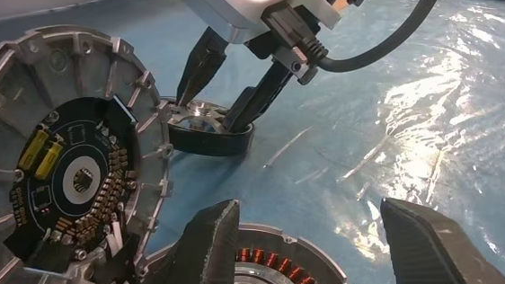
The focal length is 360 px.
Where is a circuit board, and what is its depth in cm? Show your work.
Location: (75, 165)
Edge pixels: (52, 271), (90, 98)
Apparent size = √((90 − 52)² + (271 − 98)²) = 177 px
True size ≈ 5.4 cm
Depth = focal length × true size / apparent size = 360 × 5.4 / 177 = 11.0 cm
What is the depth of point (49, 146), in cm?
10.0
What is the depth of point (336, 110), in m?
0.322
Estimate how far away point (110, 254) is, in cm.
12.7
